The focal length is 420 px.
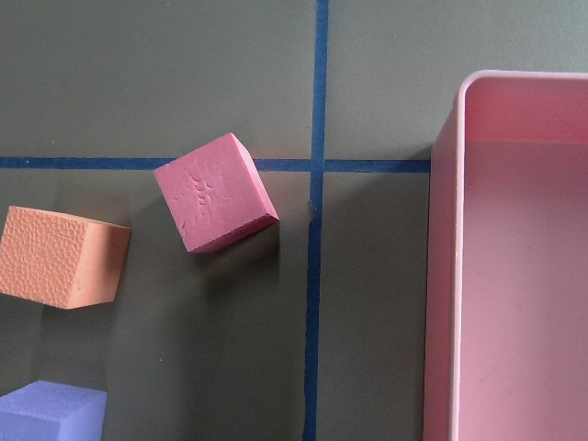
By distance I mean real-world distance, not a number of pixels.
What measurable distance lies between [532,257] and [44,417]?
1.181 feet

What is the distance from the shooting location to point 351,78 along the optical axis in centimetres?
34.0

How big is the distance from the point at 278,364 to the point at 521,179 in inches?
9.10

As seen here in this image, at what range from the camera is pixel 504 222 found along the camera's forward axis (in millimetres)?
317

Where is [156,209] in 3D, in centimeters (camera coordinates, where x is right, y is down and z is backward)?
(-11.3, -0.8, -34.6)

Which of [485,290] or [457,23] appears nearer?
[485,290]

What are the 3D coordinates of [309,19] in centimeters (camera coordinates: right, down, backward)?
(1.1, -16.3, -34.7)

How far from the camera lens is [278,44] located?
0.348 m

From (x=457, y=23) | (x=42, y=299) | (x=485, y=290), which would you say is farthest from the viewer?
(x=457, y=23)

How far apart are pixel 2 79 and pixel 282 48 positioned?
0.809 ft

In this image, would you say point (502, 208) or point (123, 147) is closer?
point (502, 208)

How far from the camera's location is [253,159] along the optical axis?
13.46 inches

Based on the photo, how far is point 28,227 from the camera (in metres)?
0.291

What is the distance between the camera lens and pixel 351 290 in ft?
1.072

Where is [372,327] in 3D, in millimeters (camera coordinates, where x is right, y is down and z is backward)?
(59, 82, -323)

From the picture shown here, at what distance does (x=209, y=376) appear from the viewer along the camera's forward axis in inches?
13.06

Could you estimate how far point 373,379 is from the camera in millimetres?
320

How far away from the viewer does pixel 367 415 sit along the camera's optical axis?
318 millimetres

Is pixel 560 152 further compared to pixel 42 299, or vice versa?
pixel 560 152

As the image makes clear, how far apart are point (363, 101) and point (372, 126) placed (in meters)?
0.021

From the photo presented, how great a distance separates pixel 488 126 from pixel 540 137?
0.047 m

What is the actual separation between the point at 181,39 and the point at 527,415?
39.7 centimetres

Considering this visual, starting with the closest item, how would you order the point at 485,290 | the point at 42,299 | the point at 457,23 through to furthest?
1. the point at 42,299
2. the point at 485,290
3. the point at 457,23
